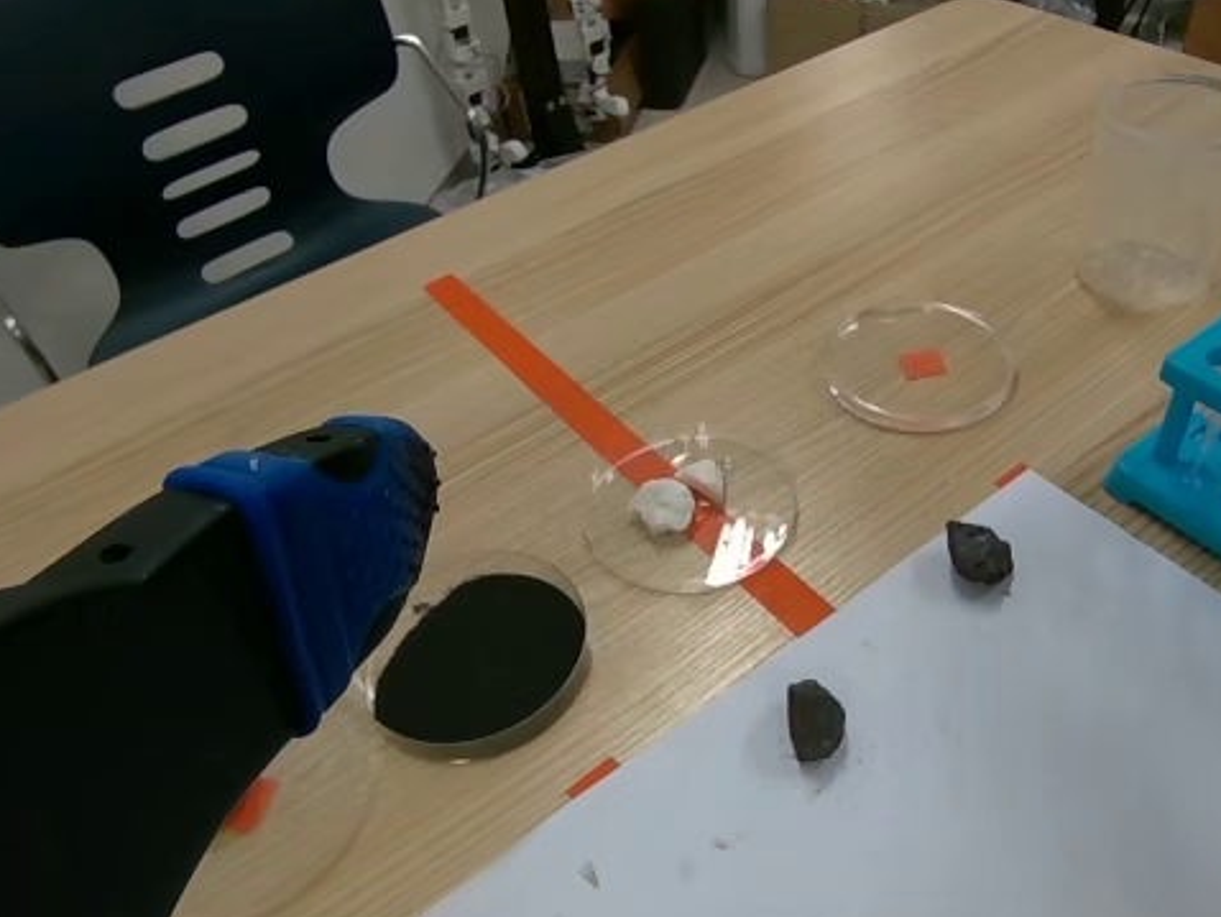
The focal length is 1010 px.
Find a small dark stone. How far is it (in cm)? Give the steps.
Location: (813, 708)
Edges: (816, 683), (816, 762)
Apparent size = 762 - 683 = 79 px
Real size ≈ 2.6 cm
Distance = focal length × real size / apparent size = 1010 × 2.6 / 79 = 33.2 cm
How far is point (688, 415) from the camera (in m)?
0.477
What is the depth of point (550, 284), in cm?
56.4
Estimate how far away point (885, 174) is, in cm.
62.6
